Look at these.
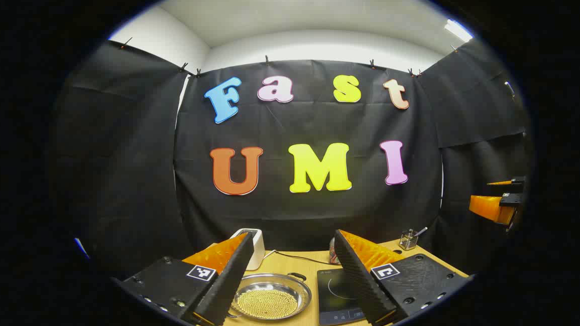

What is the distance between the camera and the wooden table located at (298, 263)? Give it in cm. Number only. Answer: 56
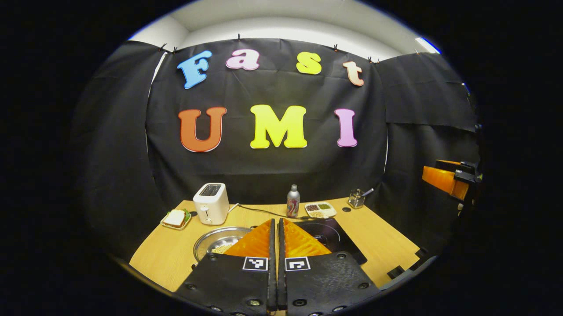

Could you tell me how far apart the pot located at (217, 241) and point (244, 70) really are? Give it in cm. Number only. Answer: 90
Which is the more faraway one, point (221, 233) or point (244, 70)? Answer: point (244, 70)
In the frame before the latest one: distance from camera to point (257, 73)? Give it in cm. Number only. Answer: 74
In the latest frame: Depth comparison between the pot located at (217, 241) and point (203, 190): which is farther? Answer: point (203, 190)
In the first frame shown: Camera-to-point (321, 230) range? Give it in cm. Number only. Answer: 69
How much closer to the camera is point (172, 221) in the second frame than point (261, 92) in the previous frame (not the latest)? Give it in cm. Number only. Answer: 31
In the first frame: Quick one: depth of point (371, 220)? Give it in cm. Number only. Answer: 67
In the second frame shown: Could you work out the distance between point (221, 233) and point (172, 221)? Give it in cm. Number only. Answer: 26
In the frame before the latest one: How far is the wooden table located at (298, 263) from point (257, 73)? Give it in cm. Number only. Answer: 107
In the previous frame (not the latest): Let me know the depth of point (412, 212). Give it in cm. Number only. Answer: 66
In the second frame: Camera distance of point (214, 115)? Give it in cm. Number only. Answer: 63
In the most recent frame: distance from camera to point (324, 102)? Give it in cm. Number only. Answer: 71
